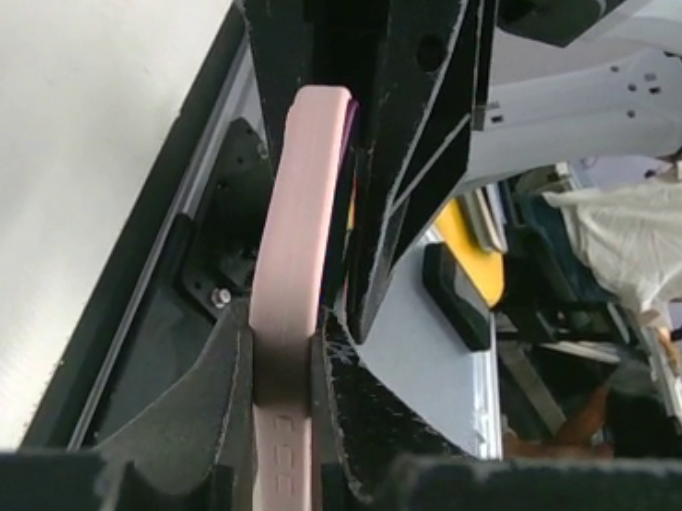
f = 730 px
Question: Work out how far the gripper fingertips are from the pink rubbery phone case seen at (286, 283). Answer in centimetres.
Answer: 2 cm.

